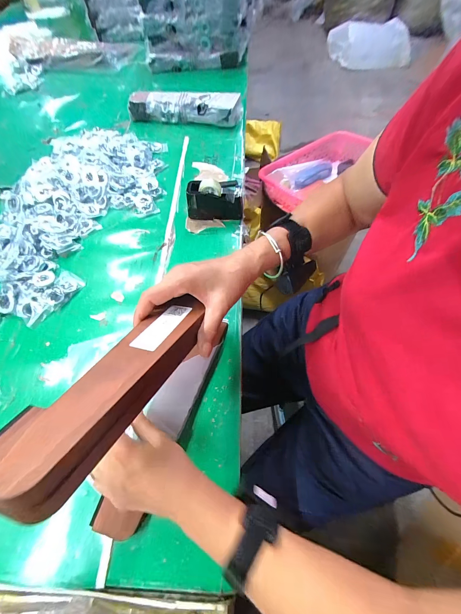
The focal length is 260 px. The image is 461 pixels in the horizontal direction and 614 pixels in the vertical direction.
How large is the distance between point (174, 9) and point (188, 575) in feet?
4.033

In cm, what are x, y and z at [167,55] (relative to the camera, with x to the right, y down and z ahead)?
(-19.3, -77.3, 78.9)

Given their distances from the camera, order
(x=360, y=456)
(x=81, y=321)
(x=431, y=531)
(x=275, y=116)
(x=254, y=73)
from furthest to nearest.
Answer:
(x=254, y=73) → (x=275, y=116) → (x=431, y=531) → (x=81, y=321) → (x=360, y=456)

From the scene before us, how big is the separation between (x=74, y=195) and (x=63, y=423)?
1.789 feet

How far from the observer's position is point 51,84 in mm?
844

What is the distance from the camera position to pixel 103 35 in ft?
3.043

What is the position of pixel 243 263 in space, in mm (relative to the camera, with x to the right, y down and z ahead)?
(15, -52, 306)

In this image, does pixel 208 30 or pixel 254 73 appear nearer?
pixel 208 30

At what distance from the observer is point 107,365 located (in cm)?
22.7

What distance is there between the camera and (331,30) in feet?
5.666

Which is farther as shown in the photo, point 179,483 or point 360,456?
point 360,456

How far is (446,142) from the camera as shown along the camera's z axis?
175 mm

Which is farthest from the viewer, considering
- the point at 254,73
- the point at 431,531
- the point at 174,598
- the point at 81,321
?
the point at 254,73

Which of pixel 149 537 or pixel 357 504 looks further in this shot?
pixel 357 504

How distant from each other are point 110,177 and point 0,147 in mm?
396

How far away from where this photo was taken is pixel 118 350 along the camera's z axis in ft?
0.805

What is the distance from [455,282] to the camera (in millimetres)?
175

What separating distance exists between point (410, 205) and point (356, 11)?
251.6 cm

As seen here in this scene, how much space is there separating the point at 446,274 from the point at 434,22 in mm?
2722

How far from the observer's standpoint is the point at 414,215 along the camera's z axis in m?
0.202

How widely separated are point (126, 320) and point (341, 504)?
1.523 ft

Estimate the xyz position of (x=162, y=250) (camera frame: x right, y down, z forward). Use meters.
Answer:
(-0.136, -0.114, 0.516)

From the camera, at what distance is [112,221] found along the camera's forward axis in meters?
0.554
